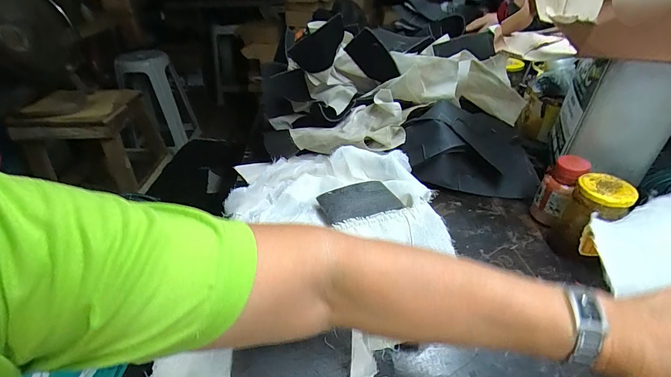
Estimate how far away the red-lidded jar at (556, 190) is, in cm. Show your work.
Edge pixels: (578, 156), (534, 220)
Physical size ≈ 10.8 cm
Size in the image = √((578 − 534)² + (220 − 156)²) = 78 px
Focal length ≈ 340 px
Depth = focal length × physical size ÷ size in the image = 340 × 10.8 ÷ 78 = 47.1 cm
